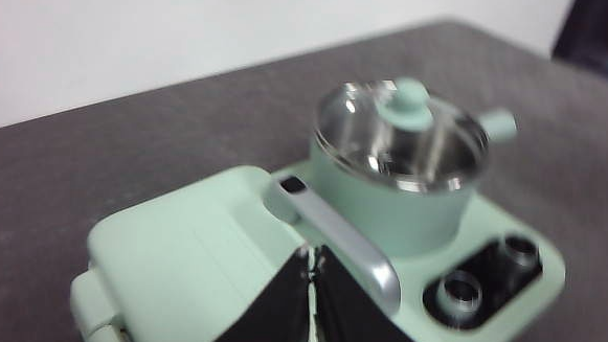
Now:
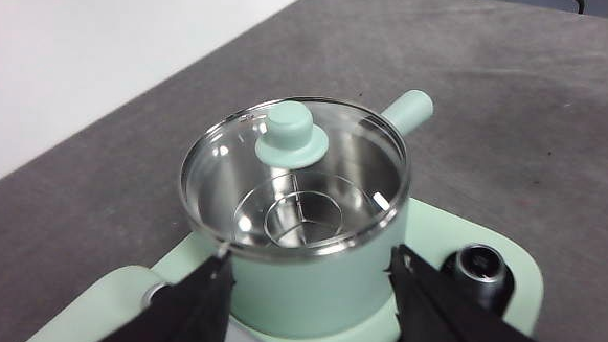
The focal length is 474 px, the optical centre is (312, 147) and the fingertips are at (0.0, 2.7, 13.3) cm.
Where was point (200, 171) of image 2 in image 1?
[333, 110]
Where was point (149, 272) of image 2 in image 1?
[269, 175]
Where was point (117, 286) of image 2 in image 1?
[247, 175]
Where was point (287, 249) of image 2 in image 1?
[378, 176]
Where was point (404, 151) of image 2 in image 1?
[487, 150]
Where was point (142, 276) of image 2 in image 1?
[266, 176]
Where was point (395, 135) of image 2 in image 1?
[482, 135]
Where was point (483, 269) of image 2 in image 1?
[521, 252]
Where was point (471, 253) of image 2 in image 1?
[514, 239]
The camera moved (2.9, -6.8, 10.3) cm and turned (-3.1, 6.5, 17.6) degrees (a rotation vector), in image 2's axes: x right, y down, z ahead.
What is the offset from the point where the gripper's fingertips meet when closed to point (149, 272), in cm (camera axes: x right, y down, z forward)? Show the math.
Match in image 1: (269, 175)
Lens distortion: small
Corrected for the turn = (269, 175) rotated by (3.1, -6.5, -17.6) degrees = (222, 170)
Parallax in y = 170 − 272 = -102 px
Pixels from centre = 170 − 147 = 23 px
Depth = (focal length × move down − pixels from centre × move ahead) ÷ parallax = (474 × (-6.8) − 23 × 10.3) ÷ (-102) = (-3223.2 − 236.9) ÷ (-102) = -3460.1 ÷ (-102) = 33.9 cm
Right of the camera = (x − centre x) × depth ÷ focal length = (149 − 312) × 33.9 ÷ 474 = -11.7 cm
Down from the camera = (y − centre y) × depth ÷ focal length = (272 − 147) × 33.9 ÷ 474 = 8.9 cm
Offset = (right, down, depth) − fingertips = (-11.7, 8.9, 33.9) − (0.0, 2.7, 13.3) = (-11.7, 6.2, 20.6) cm
If I closed now, would that point be between the fingertips? no
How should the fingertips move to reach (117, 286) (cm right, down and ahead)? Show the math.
Match in image 1: (247, 175)
Lens distortion: small
Corrected for the turn = (247, 175) rotated by (3.1, -6.5, -17.6) degrees = (200, 177)
Parallax in y = 177 − 286 = -109 px
Pixels from centre = 177 − 147 = 30 px
Depth = (focal length × move down − pixels from centre × move ahead) ÷ parallax = (474 × (-6.8) − 30 × 10.3) ÷ (-109) = (-3223.2 − 309) ÷ (-109) = -3532.2 ÷ (-109) = 32.4 cm
Right of the camera ≈ -13.2 cm
Down from the camera ≈ 9.4 cm
Offset = (right, down, depth) − fingertips = (-13.2, 9.4, 32.4) − (0.0, 2.7, 13.3) = (-13.2, 6.7, 19.1) cm
If I closed now, would that point be between the fingertips? no
